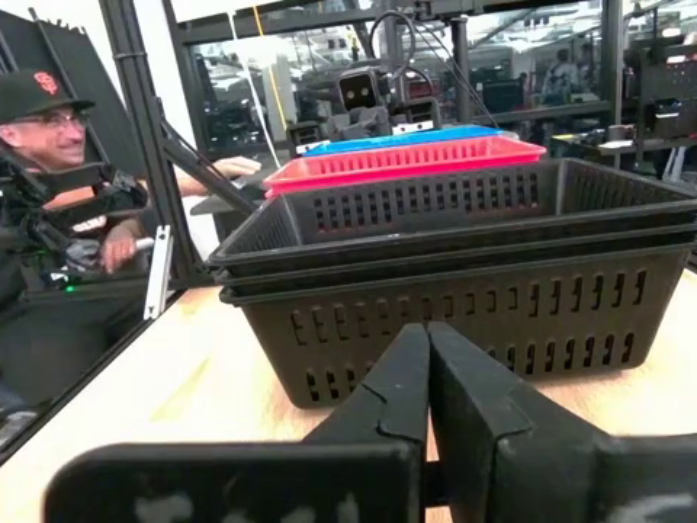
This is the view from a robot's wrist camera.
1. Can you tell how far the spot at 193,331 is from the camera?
roughly 62.7 centimetres
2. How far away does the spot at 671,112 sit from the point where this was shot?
roughly 212.2 centimetres
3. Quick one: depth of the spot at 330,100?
roughly 61.6 centimetres
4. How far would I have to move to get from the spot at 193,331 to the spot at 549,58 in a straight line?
roughly 387.4 centimetres
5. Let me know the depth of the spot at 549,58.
roughly 360.9 centimetres
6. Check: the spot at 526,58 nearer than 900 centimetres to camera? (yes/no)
yes
